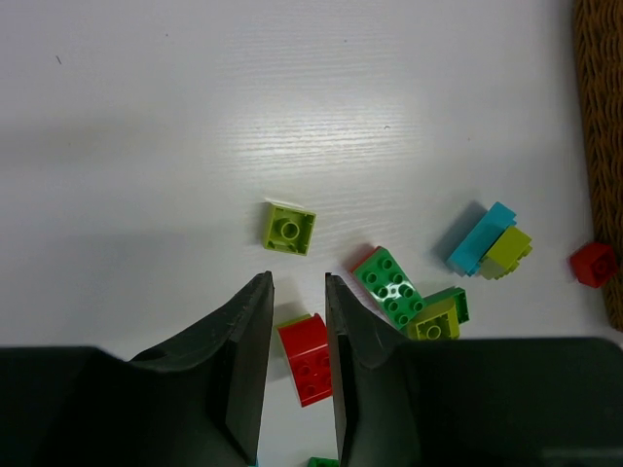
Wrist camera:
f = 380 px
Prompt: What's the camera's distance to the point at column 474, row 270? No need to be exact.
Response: around 0.31 metres

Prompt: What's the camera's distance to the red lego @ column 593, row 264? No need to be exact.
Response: around 0.37 metres

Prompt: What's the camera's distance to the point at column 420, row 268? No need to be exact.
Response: around 0.33 metres

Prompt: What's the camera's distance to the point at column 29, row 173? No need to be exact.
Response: around 0.23 metres

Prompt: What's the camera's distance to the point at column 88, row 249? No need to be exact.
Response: around 0.25 metres

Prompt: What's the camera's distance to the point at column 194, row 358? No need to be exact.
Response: around 0.07 metres

